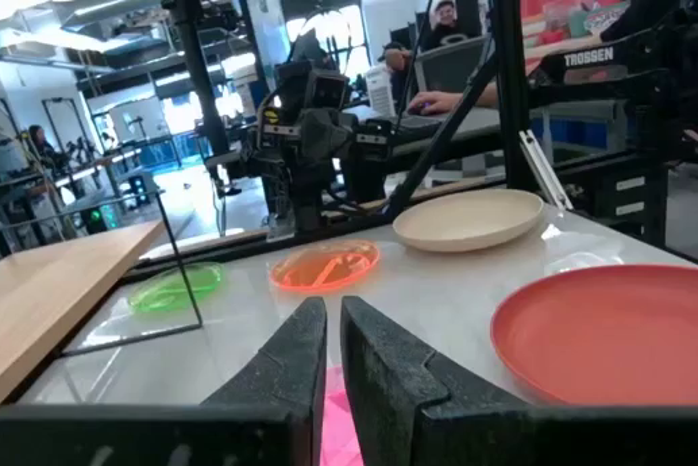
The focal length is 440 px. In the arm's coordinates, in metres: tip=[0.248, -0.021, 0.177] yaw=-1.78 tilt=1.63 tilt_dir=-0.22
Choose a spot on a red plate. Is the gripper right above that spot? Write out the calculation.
Red plate: at (606, 332)
Where the gripper would land: below the picture
Gap right in the picture ≈ 0.208 m
Gap up in the picture ≈ 0.221 m
Picture right, in the arm's axes = (cos(yaw), sin(yaw)) = (cos(-1.78), sin(-1.78)) = (-0.208, -0.978)
Picture up, in the arm's axes = (-sin(yaw), cos(yaw)) = (0.978, -0.208)
Move = gap right × picture right + gap up × picture up = 0.208 × (-0.208, -0.978) + 0.221 × (0.978, -0.208) = (0.173, -0.249) m
Goal = tip + move = (0.248, -0.021) + (0.173, -0.249) = (0.421, -0.270) m
Length of the move = √(0.173² + (-0.249)²) = 0.303 m
Lined up (within 0.02 m)? 0.303 ≥ 0.02, so no
